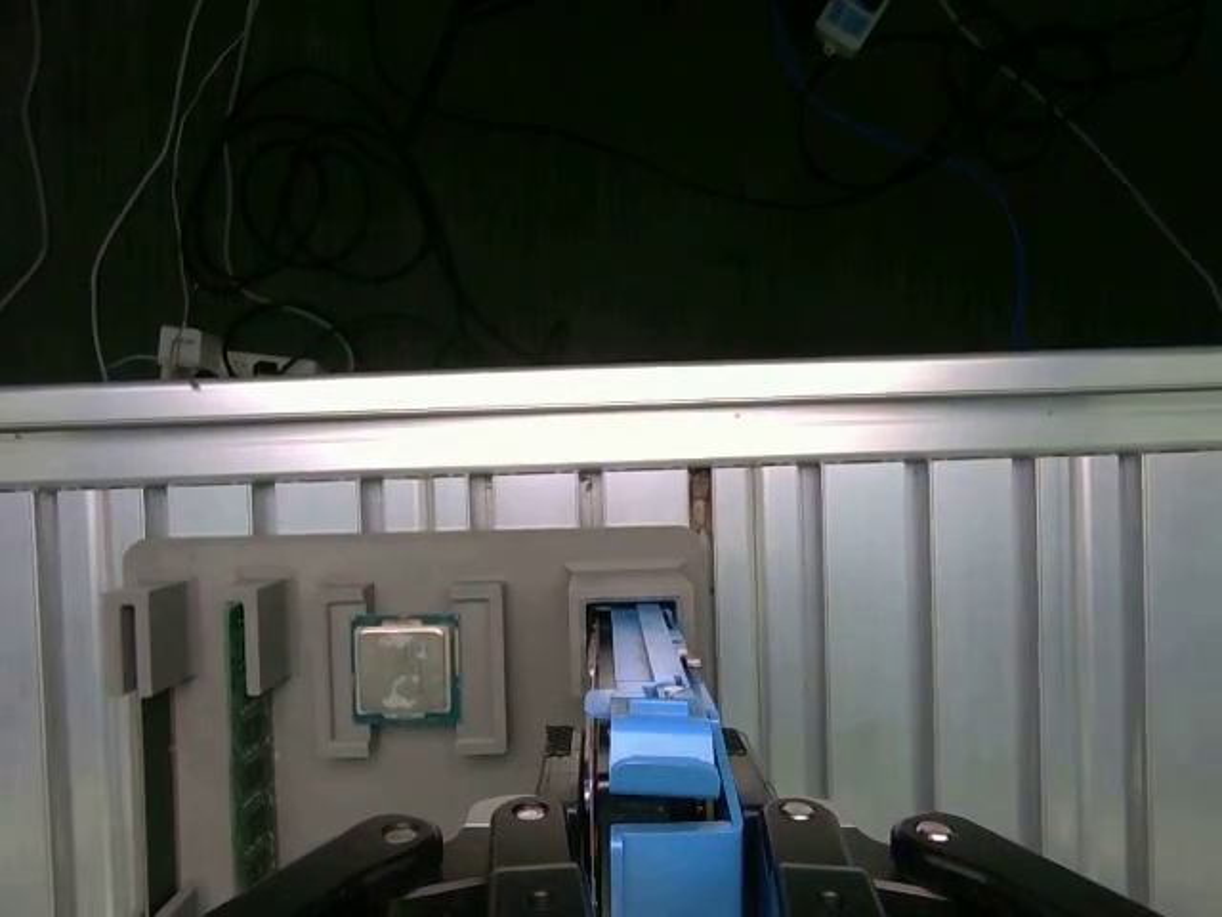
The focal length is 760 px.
If the processor chip seen at <405, 673> had to go to where the grey parts holder seen at <516, 587> is, what would the move be in the camera's left/right, up/down and forward/back directions? Use cm. Roughly is fine. Use signs: + is right and up and forward.
+4, +3, +1
Is the width of the processor chip seen at <405, 673> over 1.7 cm? (Y/N)
Y.
